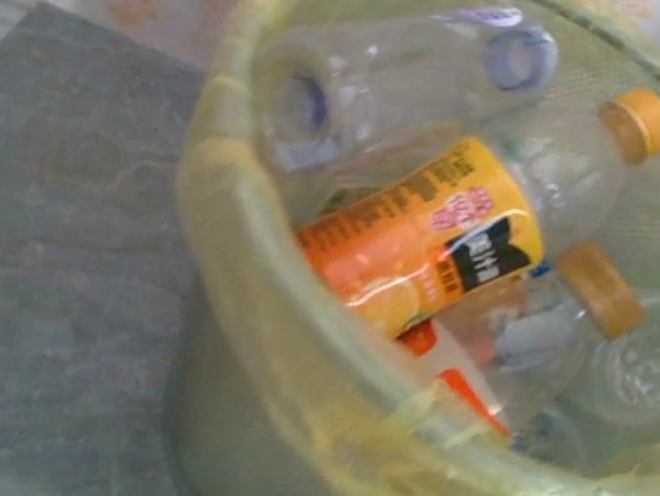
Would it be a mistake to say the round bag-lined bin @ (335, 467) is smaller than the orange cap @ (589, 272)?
yes
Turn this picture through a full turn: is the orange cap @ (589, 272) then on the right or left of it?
right
